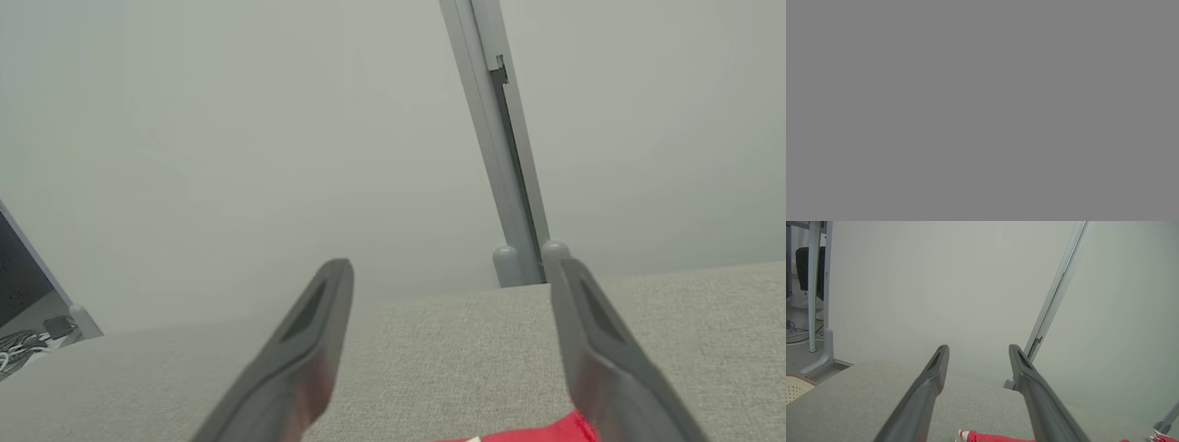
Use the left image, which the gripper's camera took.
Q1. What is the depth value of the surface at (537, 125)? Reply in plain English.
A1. The image puts the surface at (537, 125) at a depth of 0.586 m.

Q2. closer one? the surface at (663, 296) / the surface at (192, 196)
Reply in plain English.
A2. Between the surface at (192, 196) and the surface at (663, 296), the nearer to the camera turns out to be the surface at (663, 296).

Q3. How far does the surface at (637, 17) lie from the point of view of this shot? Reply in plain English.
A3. The estimated depth of the surface at (637, 17) from the camera is 0.497 m.

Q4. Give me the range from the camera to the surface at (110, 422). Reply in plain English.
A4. The camera is separated from the surface at (110, 422) by 0.380 m.

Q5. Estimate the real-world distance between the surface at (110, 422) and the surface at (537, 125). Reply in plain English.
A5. The distance of the surface at (110, 422) from the surface at (537, 125) is about 0.511 m.

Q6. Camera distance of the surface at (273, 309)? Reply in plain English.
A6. From where the picture was taken, the surface at (273, 309) is about 0.881 m away.

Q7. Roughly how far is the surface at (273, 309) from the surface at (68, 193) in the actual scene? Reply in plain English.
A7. The 3D distance between the surface at (273, 309) and the surface at (68, 193) comes to 0.421 m.

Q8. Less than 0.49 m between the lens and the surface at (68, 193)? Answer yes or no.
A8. no

